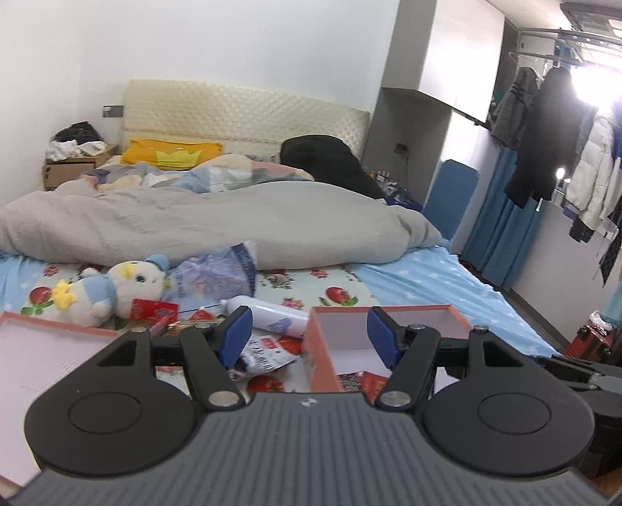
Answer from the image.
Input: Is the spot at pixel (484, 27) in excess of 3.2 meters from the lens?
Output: No
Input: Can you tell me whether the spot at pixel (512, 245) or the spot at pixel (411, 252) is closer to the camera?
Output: spot at pixel (411, 252)
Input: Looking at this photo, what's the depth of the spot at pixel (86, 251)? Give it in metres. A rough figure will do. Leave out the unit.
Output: 0.6
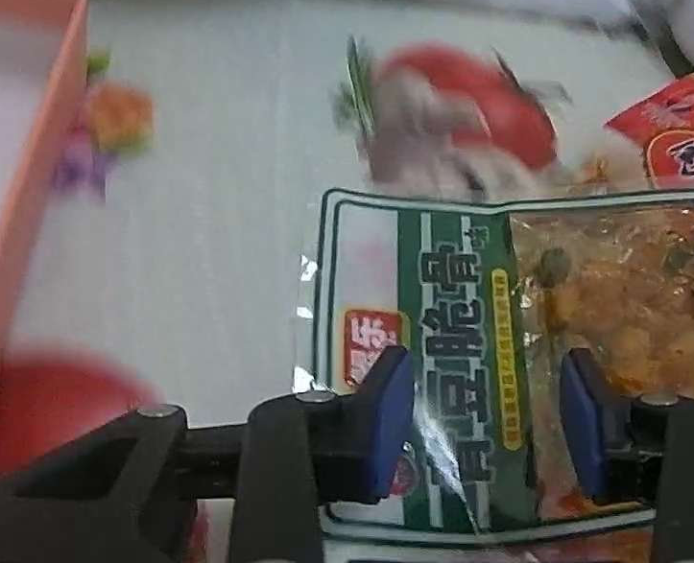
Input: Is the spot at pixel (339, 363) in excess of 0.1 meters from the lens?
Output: Yes
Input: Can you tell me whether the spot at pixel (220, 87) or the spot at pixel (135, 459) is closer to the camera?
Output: spot at pixel (135, 459)
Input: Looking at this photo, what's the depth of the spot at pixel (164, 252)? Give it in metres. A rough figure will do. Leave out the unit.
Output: 0.2
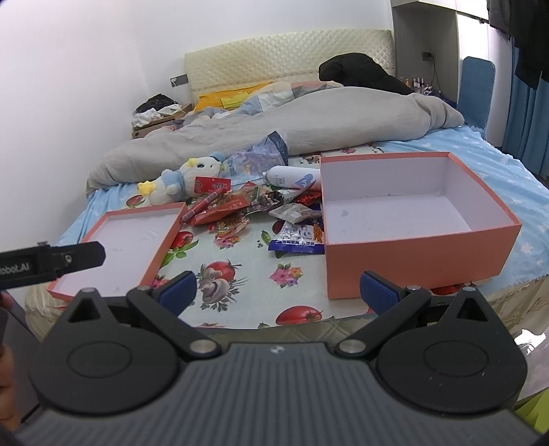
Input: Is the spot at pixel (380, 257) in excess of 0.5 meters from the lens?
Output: No
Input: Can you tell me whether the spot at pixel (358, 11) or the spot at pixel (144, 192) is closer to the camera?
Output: spot at pixel (144, 192)
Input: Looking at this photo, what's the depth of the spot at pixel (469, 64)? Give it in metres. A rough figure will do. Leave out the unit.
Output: 1.2
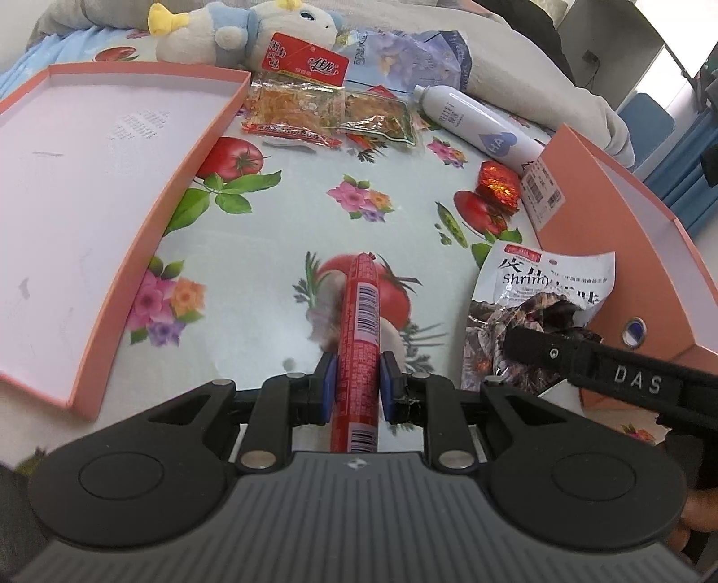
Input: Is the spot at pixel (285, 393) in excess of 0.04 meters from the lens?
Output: Yes
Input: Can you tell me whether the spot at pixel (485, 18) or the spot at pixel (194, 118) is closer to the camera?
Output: spot at pixel (194, 118)
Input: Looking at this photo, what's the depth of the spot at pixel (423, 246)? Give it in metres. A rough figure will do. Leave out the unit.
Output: 0.3
